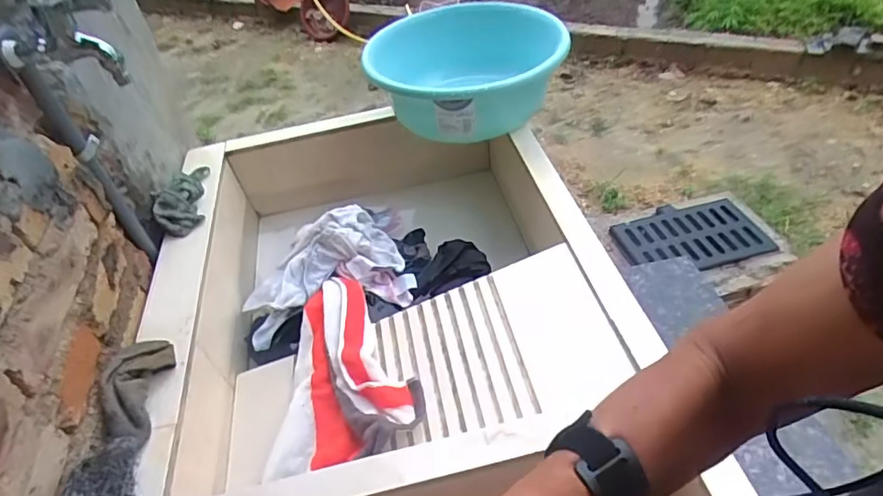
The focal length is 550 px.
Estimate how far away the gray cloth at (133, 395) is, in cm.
56.7
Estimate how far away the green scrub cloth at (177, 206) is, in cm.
82.2
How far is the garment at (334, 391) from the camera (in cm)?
67.5
